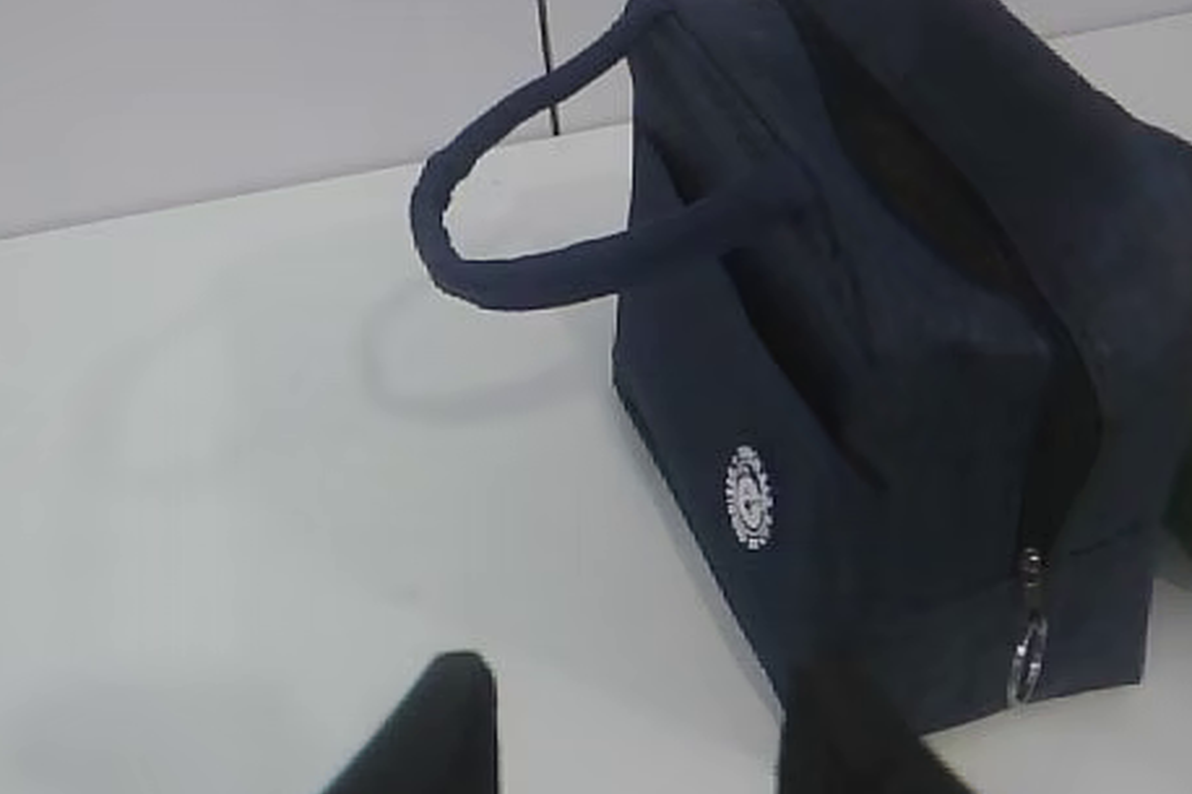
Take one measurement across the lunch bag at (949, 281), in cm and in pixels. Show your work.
Actual span: about 21.4 cm
Edges: (680, 506), (1140, 122)
Span in pixels = sqrt((1140 - 680)^2 + (506 - 122)^2) = 599 px
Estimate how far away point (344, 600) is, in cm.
49.3
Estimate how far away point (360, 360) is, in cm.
59.3
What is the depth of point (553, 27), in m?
0.678
